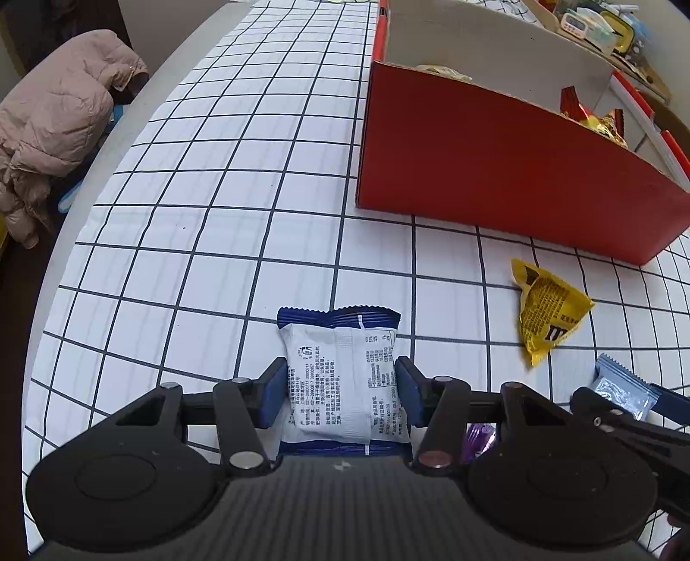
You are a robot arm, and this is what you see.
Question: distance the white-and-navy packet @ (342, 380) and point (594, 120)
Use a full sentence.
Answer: Measured in 3D, the distance from the white-and-navy packet @ (342, 380) to point (594, 120) is 29.6 centimetres.

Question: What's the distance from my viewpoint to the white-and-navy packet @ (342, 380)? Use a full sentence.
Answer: Relative to the camera, the white-and-navy packet @ (342, 380) sits at a depth of 14.8 centimetres.

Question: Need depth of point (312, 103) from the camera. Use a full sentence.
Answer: The z-distance from the camera to point (312, 103) is 26.8 centimetres.

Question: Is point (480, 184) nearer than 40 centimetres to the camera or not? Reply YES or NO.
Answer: YES

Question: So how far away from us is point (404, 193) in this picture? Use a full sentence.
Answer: Point (404, 193) appears at a camera distance of 19.3 centimetres.

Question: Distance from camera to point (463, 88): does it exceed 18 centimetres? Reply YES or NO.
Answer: NO

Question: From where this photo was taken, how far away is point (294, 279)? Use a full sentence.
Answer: Point (294, 279) lies at roughly 19.0 centimetres from the camera.

